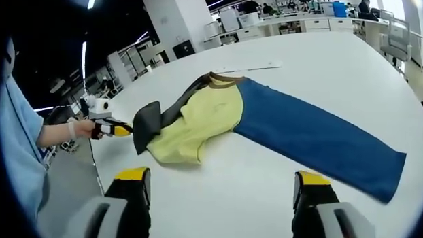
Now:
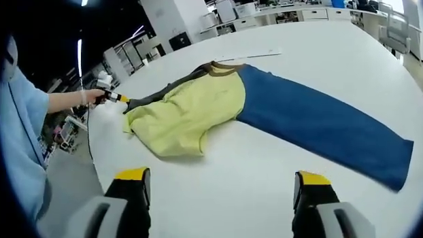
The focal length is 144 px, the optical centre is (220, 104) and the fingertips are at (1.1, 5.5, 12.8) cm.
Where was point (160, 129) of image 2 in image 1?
[162, 137]
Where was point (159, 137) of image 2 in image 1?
[161, 145]
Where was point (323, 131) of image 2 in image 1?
[315, 145]
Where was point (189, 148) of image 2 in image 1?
[187, 157]
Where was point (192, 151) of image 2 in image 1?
[190, 159]
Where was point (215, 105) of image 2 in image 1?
[214, 116]
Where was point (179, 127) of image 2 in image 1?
[179, 136]
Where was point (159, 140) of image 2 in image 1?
[161, 148]
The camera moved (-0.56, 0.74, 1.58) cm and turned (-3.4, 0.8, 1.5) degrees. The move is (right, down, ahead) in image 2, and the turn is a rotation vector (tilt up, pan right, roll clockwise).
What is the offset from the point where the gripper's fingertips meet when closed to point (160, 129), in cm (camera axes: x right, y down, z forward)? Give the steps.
Same point in image 1: (162, 137)
Lens distortion: small
With the camera's turn undone = (162, 137) rotated by (3.4, -0.8, -1.5) degrees = (161, 130)
Parallax in x = 161 - 160 = 1 px, too small to triangulate
Depth ≈ 28.6 cm
Right of the camera ≈ -12.9 cm
Down from the camera ≈ 5.3 cm
Offset = (right, down, depth) - fingertips = (-12.9, 5.3, 28.6) - (1.1, 5.5, 12.8) = (-14.0, -0.2, 15.8) cm
Would the fingertips close on that exact spot? no
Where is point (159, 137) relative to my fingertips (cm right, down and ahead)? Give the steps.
Same point in image 1: (161, 145)
Lens distortion: small
With the camera's turn undone = (161, 145) rotated by (3.4, -0.8, -1.5) degrees = (161, 138)
Parallax in x = 161 - 159 = 2 px, too small to triangulate
Depth ≈ 26.2 cm
Right of the camera ≈ -12.0 cm
Down from the camera ≈ 6.5 cm
Offset = (right, down, depth) - fingertips = (-12.0, 6.5, 26.2) - (1.1, 5.5, 12.8) = (-13.1, 1.0, 13.4) cm
Would the fingertips close on that exact spot? no
